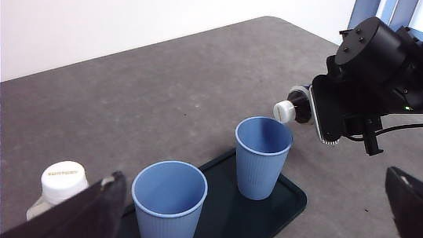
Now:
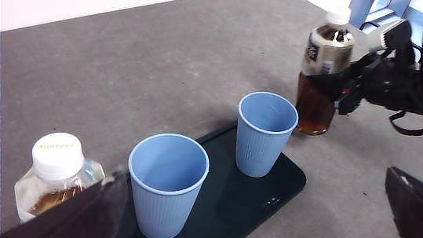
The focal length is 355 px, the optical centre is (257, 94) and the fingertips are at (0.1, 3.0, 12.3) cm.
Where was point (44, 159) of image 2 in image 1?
[52, 184]
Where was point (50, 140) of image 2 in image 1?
[57, 168]
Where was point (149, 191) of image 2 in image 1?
[152, 215]
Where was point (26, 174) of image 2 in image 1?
[37, 202]
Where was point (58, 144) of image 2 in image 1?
[64, 171]
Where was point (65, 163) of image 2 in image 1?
[70, 187]
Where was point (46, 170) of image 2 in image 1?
[54, 195]
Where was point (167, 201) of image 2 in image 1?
[170, 224]
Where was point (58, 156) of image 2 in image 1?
[64, 181]
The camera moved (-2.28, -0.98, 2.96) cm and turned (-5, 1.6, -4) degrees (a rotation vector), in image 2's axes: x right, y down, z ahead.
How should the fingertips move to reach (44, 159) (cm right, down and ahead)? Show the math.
Match in image 1: (52, 184)
Lens distortion: small
Without the rotation = (52, 184) rotated by (5, -1.6, 4) degrees = (37, 138)
Parallax in y = 138 - 159 = -21 px
Pixels from centre = 138 - 94 = 44 px
Depth = (focal length * move down - pixels from centre * move ahead) / parallax = (355 * (-0.98) - 44 * 2.96) / (-21) = (-347.9 - 130.24) / (-21) = -478.14 / (-21) = 22.8 cm
Right of the camera: about -13.5 cm
Down from the camera: about 4.1 cm
From the fingertips = (right, down, depth) - fingertips = (-13.5, 4.1, 22.8) - (0.1, 3.0, 12.3) = (-13.6, 1.1, 10.5) cm
Would closing now pinch that exact spot? no
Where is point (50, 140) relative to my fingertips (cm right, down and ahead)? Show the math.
Match in image 1: (57, 168)
Lens distortion: small
Without the rotation = (57, 168) rotated by (5, -1.6, 4) degrees = (43, 123)
Parallax in y = 123 - 140 = -17 px
Pixels from centre = 123 - 94 = 29 px
Depth = (focal length * move down - pixels from centre * move ahead) / parallax = (355 * (-0.98) - 29 * 2.96) / (-17) = (-347.9 - 85.84) / (-17) = -433.74 / (-17) = 25.5 cm
Right of the camera: about -14.7 cm
Down from the camera: about 3.3 cm
From the fingertips = (right, down, depth) - fingertips = (-14.7, 3.3, 25.5) - (0.1, 3.0, 12.3) = (-14.8, 0.3, 13.2) cm
Would closing now pinch that exact spot? no
